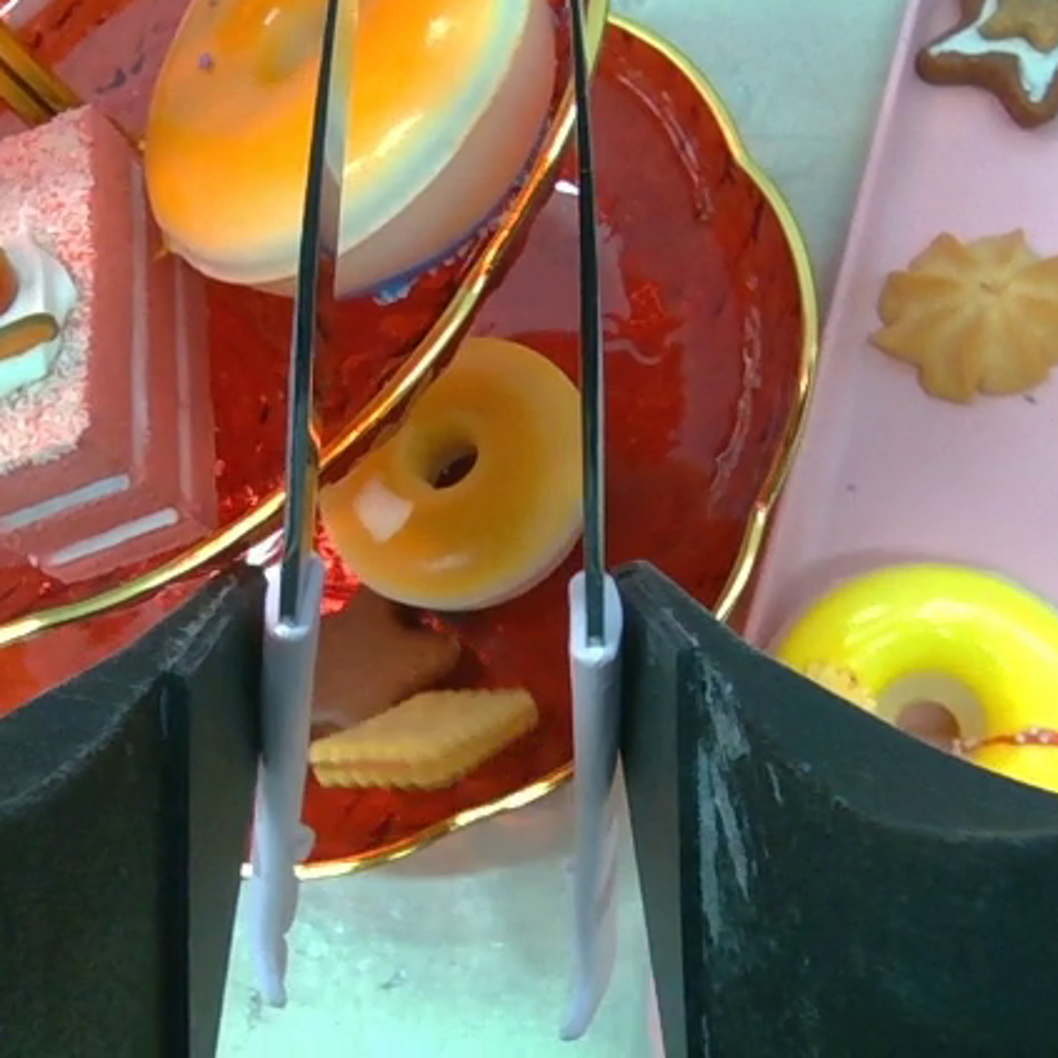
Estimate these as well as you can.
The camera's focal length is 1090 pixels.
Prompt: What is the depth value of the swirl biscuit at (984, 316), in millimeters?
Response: 239 millimeters or so.

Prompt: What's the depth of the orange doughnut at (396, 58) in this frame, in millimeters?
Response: I'd say 142 millimeters.

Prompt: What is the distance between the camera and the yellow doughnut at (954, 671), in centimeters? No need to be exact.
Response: About 20 centimeters.

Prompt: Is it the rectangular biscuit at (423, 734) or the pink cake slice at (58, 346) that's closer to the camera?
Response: The pink cake slice is closer.

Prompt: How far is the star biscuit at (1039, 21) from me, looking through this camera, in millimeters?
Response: It's 256 millimeters away.

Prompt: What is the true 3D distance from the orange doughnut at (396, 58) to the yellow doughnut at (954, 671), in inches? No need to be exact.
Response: approx 6 inches

